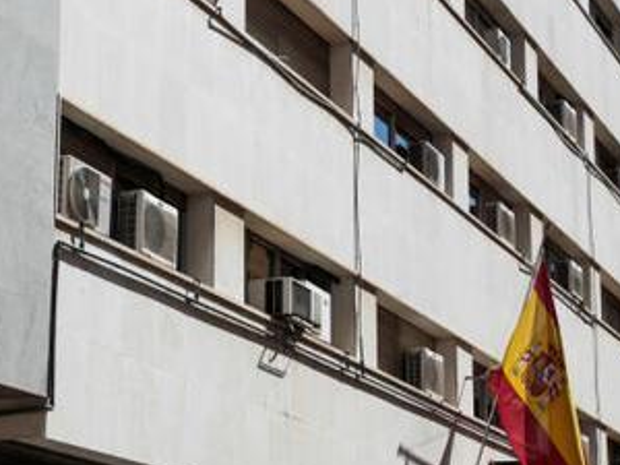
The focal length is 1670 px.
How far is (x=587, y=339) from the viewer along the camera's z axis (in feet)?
87.8

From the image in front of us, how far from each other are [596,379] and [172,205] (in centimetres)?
1337

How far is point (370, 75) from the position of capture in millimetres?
19557

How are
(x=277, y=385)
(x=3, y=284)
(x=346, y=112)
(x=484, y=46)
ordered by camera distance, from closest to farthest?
(x=3, y=284) < (x=277, y=385) < (x=346, y=112) < (x=484, y=46)

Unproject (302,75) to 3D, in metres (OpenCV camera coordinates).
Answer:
(-0.08, -1.72, 18.31)

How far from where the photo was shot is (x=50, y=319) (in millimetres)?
12138

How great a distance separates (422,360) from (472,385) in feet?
5.66

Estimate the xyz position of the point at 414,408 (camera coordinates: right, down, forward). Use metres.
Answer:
(1.18, 2.00, 19.12)

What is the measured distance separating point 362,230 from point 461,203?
12.5 ft

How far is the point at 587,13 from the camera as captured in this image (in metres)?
29.8

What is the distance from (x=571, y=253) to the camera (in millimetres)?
27379

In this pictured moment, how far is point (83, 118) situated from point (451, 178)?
9.23 meters

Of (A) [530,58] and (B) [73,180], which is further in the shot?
(A) [530,58]

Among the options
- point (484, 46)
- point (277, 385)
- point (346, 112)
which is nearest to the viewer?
point (277, 385)

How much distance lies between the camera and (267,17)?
1774 cm

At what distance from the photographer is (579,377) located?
86.2ft

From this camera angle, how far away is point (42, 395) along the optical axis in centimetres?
1189

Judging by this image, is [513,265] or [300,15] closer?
[300,15]

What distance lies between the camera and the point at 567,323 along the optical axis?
25.7 meters

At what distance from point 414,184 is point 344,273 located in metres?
2.50

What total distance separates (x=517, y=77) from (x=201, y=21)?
10.6 metres

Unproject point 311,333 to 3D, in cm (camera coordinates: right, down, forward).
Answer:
(1, 99, 1631)

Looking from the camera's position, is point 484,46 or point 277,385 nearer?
point 277,385
